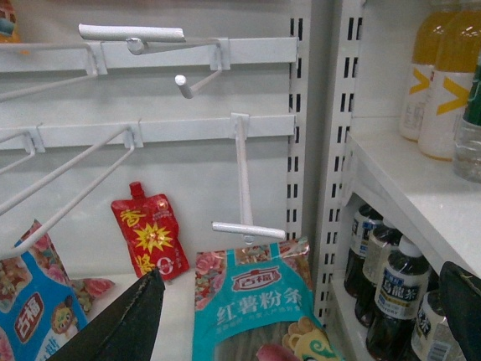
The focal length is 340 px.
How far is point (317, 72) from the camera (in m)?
0.497
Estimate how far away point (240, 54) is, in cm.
42.2
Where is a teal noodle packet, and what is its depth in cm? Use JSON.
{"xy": [261, 335], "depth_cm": 42.6}
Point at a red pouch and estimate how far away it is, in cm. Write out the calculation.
Pixel: (148, 231)
Endpoints: (126, 240), (177, 222)
Apparent size = sqrt((177 - 126)**2 + (240 - 222)**2) = 54 px
Physical size ~ 8.9 cm
Depth = focal length * physical size / apparent size = 340 * 8.9 / 54 = 56.0 cm
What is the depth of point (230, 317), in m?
0.466
